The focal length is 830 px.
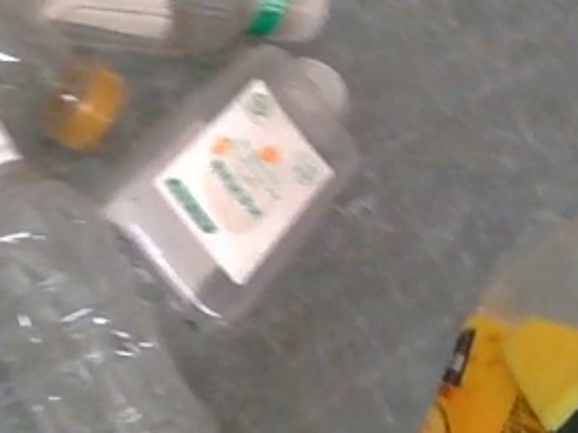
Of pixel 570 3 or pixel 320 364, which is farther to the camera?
pixel 570 3

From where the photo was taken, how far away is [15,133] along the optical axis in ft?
1.213

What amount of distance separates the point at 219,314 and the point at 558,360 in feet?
0.465

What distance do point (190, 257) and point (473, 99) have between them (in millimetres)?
310

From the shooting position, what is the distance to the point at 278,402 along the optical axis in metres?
0.425

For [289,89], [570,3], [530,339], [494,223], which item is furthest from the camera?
[570,3]

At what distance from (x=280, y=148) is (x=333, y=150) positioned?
1.33 inches

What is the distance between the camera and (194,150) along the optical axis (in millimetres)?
365

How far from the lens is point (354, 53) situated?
1.724ft

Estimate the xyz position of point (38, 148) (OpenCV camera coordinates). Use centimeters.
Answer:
(-11.6, -3.2, 37.5)

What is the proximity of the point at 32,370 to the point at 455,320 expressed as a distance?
0.293 m

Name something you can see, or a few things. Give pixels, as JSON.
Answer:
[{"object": "loose clear plastic bottles", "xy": [78, 347]}]

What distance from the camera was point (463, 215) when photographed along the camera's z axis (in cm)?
55.3

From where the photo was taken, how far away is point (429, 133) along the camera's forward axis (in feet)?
1.811

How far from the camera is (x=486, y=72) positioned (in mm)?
609

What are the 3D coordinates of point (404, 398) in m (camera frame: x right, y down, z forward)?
(0.065, 0.104, 0.480)

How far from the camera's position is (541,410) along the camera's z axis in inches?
10.29

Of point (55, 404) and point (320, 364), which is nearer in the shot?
point (55, 404)
